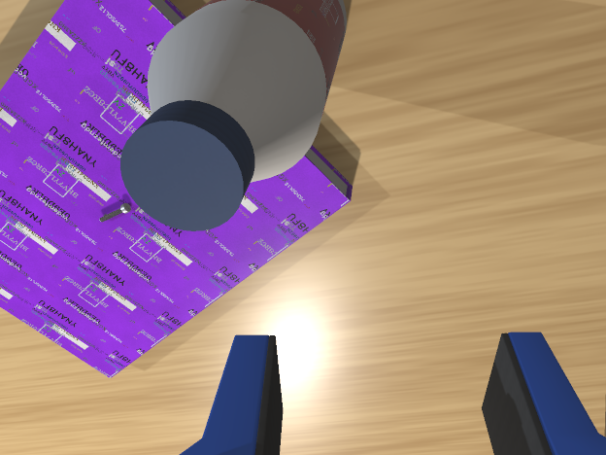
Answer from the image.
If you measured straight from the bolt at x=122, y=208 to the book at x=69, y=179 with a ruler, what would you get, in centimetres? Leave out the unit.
3.5
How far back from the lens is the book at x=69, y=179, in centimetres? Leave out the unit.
31.6
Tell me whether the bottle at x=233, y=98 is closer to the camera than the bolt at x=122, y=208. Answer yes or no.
Yes.
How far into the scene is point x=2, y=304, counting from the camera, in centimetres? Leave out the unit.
38.4
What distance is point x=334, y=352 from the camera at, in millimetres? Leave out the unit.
394
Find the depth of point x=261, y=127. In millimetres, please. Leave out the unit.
143
